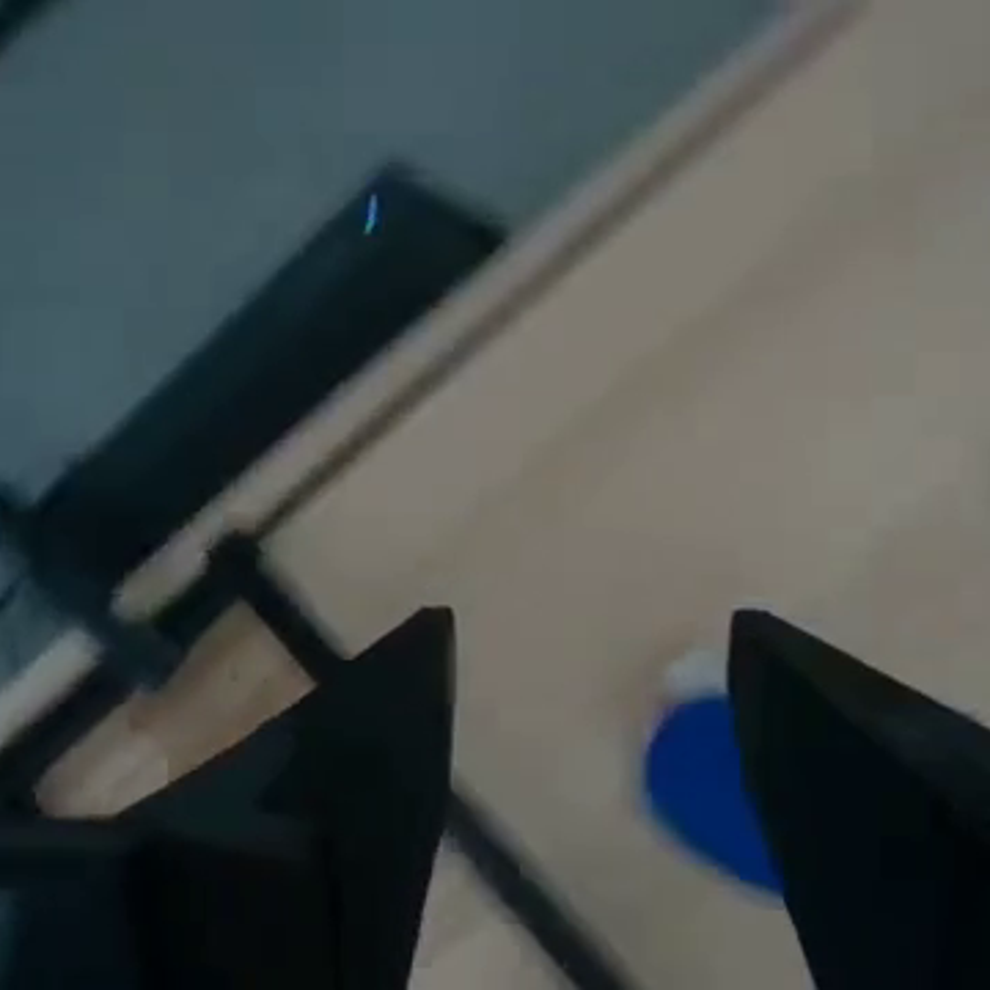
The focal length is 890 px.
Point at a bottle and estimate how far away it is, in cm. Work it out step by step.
Pixel: (699, 785)
Endpoints: (671, 667), (720, 873)
Apparent span = sqrt((720 - 671)**2 + (873 - 667)**2) = 212 px
Physical span ~ 5.6 cm
Distance from the camera = focal length * physical span / apparent span = 890 * 5.6 / 212 = 23.5 cm
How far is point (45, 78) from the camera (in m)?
1.274
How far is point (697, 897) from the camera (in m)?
0.247
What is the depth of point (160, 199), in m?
1.257
